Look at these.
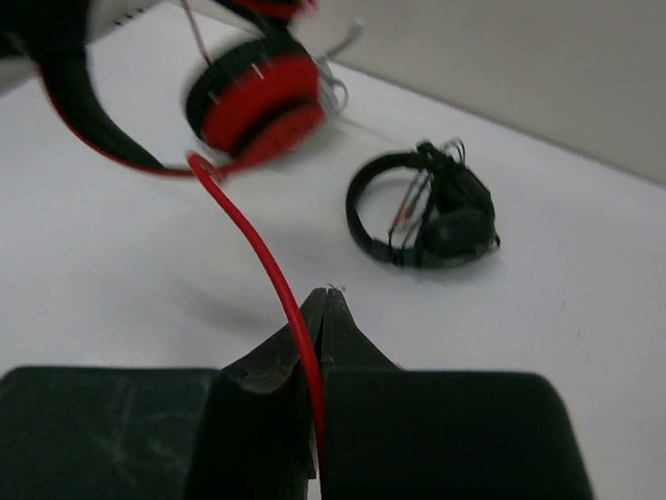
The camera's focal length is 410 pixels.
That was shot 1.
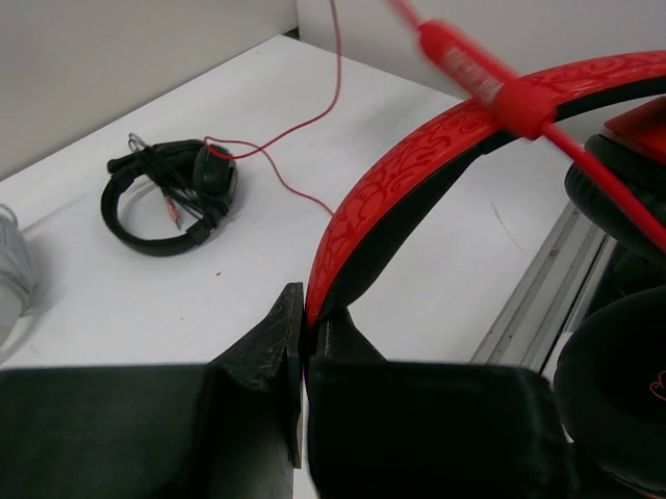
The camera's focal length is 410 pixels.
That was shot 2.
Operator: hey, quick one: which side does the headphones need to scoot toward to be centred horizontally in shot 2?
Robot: right
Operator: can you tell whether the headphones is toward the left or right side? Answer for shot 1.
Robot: right
